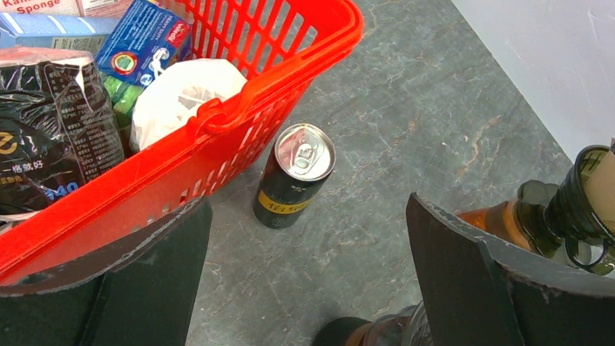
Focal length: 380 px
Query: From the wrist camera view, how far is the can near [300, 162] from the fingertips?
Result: About 16.9 cm.
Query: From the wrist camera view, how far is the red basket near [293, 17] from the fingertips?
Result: About 21.2 cm.
